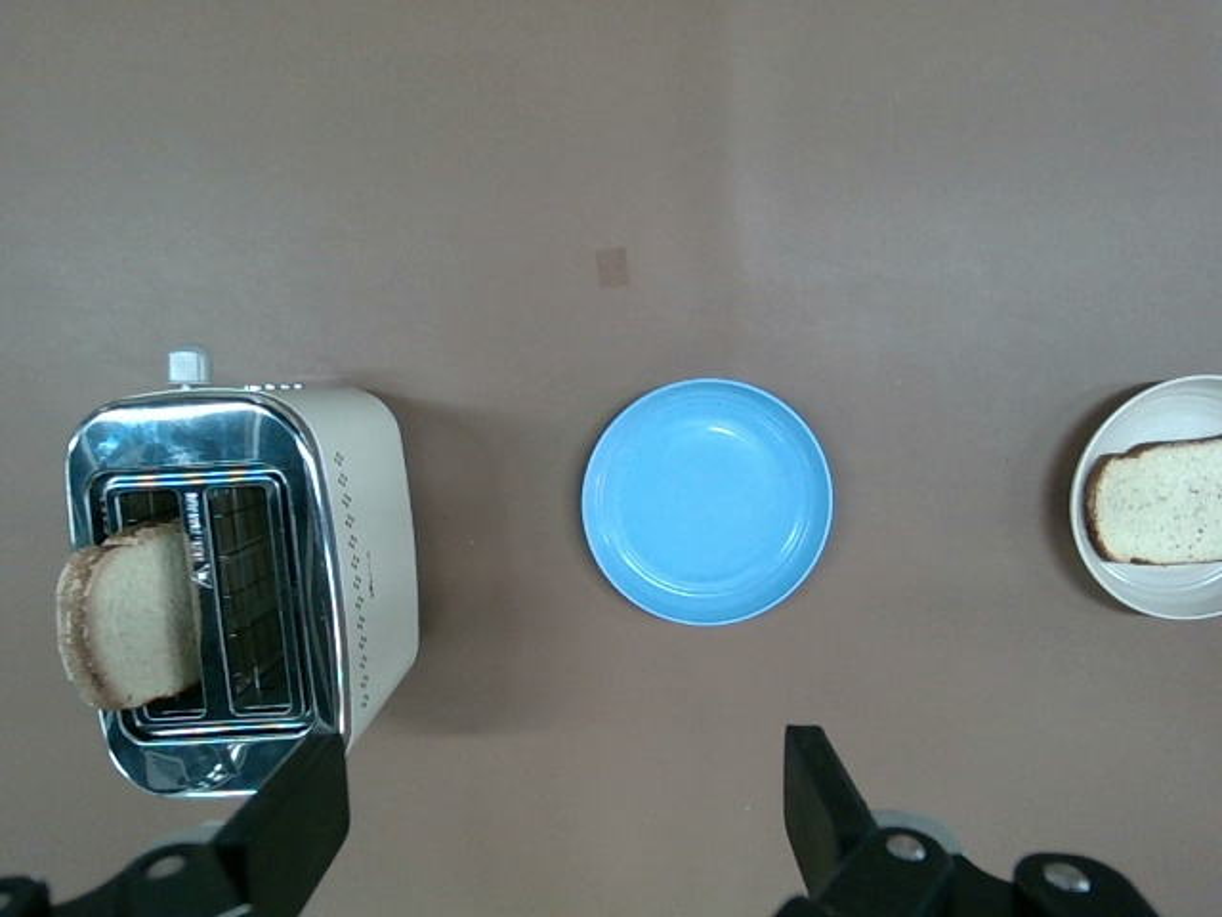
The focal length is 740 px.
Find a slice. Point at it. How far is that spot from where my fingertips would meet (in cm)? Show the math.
Where the fingertips would meet: pixel (570, 746), depth: about 16.4 cm
Slice: pixel (125, 593), depth: about 40.9 cm
Ahead = object depth - fingertip depth = 40.9 - 16.4 = 24.5 cm
Right of the fingertips: about -26.4 cm
Down from the fingertips: about 0.8 cm
Total distance = sqrt(ahead^2 + right^2 + down^2) = sqrt(24.5^2 + (-26.4)^2 + 0.8^2) = 36.0 cm
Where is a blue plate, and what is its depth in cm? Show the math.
Pixel: (707, 491)
Opposite edges: (583, 501), (831, 501)
Size in pixels = 831 - 583 = 248 px
Actual size: about 19.8 cm
Depth = focal length * actual size / size in pixels = 740 * 19.8 / 248 = 59.1 cm
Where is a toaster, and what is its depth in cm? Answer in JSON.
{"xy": [281, 478], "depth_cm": 42.6}
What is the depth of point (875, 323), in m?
0.593
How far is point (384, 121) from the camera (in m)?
0.574
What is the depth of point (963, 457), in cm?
60.6
